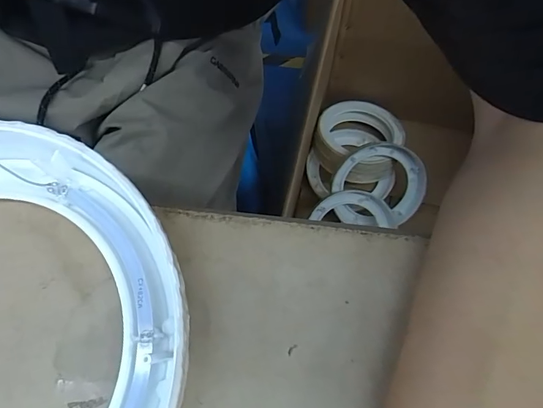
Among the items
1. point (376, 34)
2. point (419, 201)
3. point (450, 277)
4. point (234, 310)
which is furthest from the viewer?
point (419, 201)

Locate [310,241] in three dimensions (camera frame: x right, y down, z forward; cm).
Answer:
(2.1, 2.0, 21.0)

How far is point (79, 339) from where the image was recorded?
19.5 cm

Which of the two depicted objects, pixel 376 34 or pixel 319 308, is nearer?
pixel 319 308

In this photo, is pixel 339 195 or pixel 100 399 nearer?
pixel 100 399

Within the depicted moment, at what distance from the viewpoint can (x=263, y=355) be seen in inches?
7.47

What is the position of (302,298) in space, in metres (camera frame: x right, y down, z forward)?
(0.016, 0.048, 0.199)

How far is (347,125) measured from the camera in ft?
3.518

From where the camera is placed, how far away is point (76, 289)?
0.201m

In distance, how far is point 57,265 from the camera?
0.670 feet

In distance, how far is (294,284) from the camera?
0.201m

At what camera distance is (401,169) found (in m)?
0.948

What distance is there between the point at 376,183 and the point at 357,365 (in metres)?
0.882

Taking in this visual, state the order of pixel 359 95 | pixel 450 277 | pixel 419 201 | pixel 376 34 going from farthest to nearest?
pixel 359 95 > pixel 419 201 > pixel 376 34 > pixel 450 277

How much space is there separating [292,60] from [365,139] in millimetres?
378

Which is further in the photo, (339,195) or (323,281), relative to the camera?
(339,195)

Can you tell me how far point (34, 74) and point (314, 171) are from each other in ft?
2.469

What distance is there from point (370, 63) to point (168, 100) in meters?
0.728

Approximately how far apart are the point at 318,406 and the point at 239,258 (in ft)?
0.257

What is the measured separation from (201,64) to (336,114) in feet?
2.583

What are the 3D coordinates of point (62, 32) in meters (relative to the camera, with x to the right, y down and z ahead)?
(-0.186, -0.152, 0.350)

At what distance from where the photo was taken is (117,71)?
1.102ft

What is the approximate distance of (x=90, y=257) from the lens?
204 millimetres
